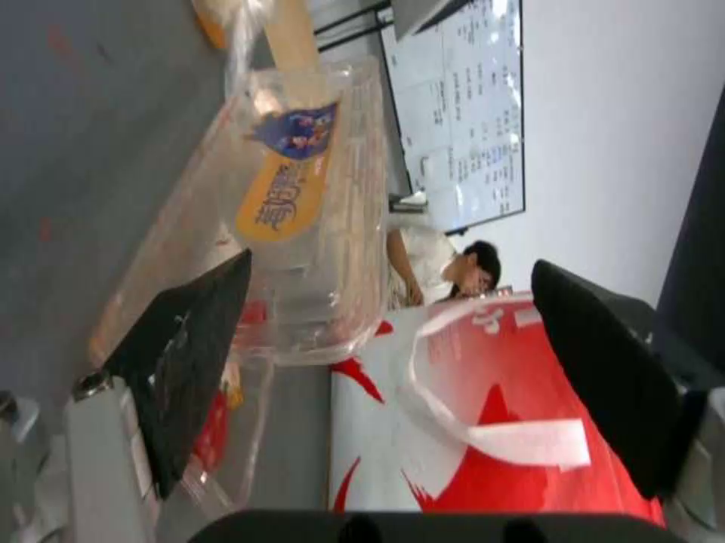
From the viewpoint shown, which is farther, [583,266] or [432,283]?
[583,266]

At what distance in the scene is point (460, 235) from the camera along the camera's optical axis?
3479mm

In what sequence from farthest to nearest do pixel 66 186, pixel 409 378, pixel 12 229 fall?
pixel 409 378, pixel 66 186, pixel 12 229

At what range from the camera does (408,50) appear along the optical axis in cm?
268.7

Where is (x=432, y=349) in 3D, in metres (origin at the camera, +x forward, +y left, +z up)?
(0.378, -0.073, -0.059)

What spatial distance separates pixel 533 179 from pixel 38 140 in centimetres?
327.1

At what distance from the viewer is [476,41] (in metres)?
2.584

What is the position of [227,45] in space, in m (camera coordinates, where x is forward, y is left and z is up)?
(0.280, 0.103, 0.132)

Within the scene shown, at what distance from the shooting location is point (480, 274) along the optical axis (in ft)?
7.276

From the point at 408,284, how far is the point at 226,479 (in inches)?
71.97

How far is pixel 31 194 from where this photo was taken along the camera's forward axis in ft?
0.449

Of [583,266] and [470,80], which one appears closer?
[470,80]

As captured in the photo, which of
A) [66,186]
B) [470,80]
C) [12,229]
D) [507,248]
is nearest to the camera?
[12,229]

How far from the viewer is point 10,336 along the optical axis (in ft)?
0.406

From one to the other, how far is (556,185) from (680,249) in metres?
1.196

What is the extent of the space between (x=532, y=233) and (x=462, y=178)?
2.413 ft

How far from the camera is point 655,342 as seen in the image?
8.0cm

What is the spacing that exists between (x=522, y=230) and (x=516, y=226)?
2.54 inches

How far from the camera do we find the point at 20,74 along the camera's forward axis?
0.458 ft

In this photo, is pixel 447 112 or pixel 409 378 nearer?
pixel 409 378

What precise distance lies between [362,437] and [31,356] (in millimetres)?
294

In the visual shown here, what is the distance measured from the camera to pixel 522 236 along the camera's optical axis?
3269mm

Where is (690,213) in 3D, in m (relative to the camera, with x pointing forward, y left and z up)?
(2.946, -2.684, 0.367)
